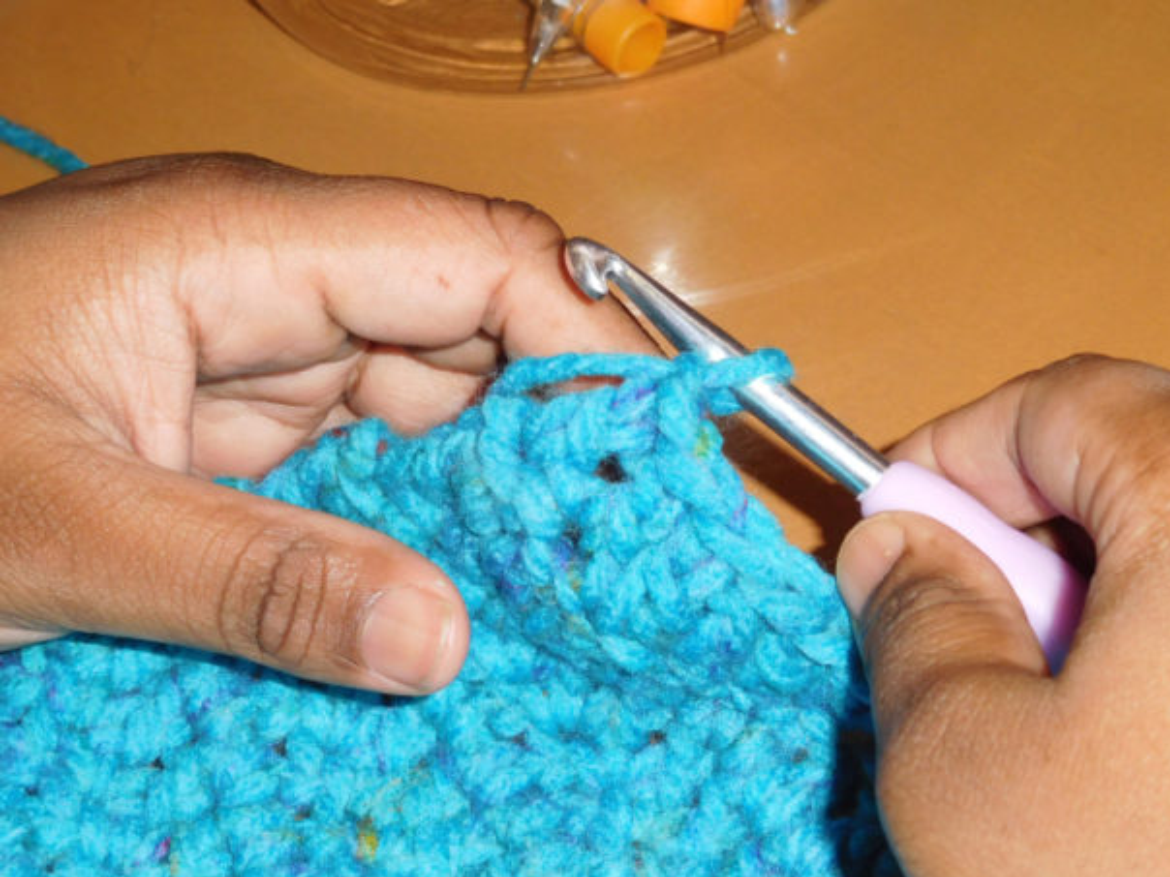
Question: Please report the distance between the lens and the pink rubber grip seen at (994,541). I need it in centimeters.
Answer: 26.1 centimeters

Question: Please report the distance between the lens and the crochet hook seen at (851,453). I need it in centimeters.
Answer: 26.6 centimeters

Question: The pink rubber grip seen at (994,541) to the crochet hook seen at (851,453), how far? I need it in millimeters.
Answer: 21 millimeters

